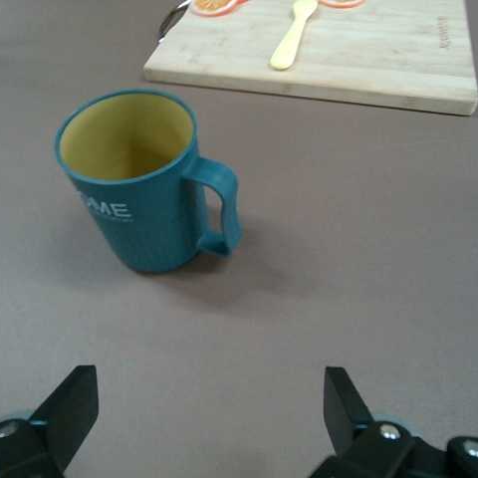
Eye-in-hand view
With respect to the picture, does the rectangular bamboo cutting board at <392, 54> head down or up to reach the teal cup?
Down
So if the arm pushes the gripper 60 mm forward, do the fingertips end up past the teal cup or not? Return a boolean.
False
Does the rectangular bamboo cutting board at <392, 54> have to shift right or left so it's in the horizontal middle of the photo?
Left
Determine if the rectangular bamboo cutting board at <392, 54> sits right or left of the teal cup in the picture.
Right
